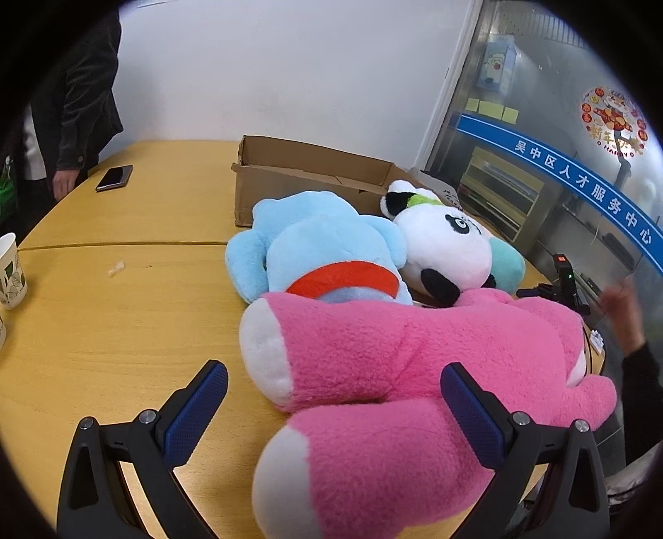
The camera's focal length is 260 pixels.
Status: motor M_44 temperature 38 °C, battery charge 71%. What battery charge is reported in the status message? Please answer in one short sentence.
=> The reported battery charge is 71%.
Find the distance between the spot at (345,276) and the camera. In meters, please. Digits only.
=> 0.196
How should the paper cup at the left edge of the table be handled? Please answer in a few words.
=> Gently and upright, without crushing it.
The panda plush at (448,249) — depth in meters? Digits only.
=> 0.265
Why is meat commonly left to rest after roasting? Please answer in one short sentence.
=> Resting helps the meat retain its juices when it is carved.
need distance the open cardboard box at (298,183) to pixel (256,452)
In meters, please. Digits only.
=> 0.317
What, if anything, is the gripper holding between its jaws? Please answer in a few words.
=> Nothing; the jaws are open.
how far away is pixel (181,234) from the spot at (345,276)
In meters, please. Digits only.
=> 0.254
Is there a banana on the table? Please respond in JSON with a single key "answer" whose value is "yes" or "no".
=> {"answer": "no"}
